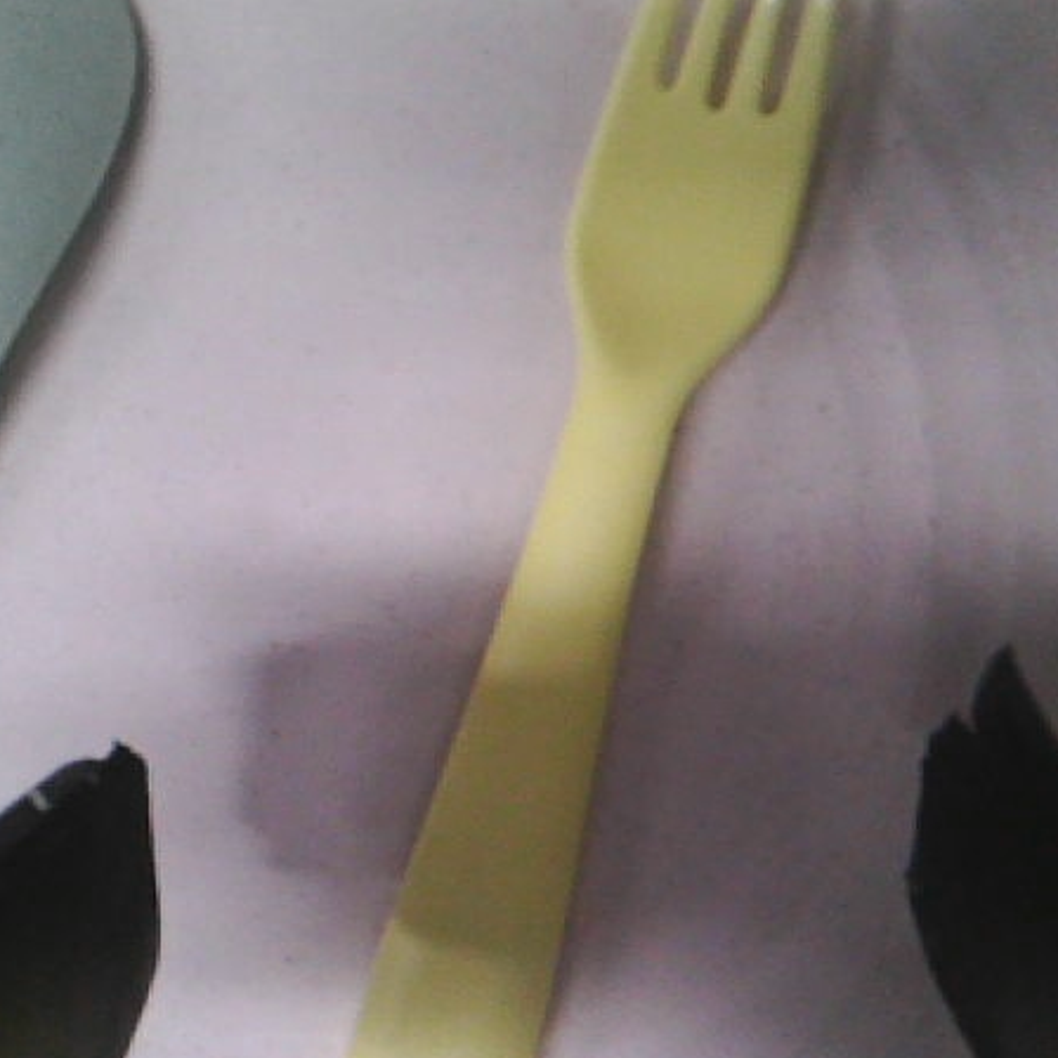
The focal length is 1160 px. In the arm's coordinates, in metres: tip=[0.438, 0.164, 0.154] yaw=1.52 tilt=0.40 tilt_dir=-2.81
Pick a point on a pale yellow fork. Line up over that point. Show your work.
Pale yellow fork: at (693, 185)
Where the gripper would land: (551, 797)
Offset right in the picture ≈ 0.019 m
Offset up in the picture ≈ 0.069 m
Picture right, in the arm's axes = (cos(yaw), sin(yaw)) = (cos(1.52), sin(1.52)) = (0.051, 0.999)
Picture up, in the arm's axes = (-sin(yaw), cos(yaw)) = (-0.999, 0.051)
Move = offset right × picture right + offset up × picture up = 0.019 × (0.051, 0.999) + 0.069 × (-0.999, 0.051) = (-0.068, 0.022) m
Goal = tip + move = (0.438, 0.164) + (-0.068, 0.022) = (0.370, 0.186) m
Length of the move = √((-0.068)² + 0.022²) = 0.071 m
Lined up before moving (within 0.02 m)? 0.071 ≥ 0.02, so no
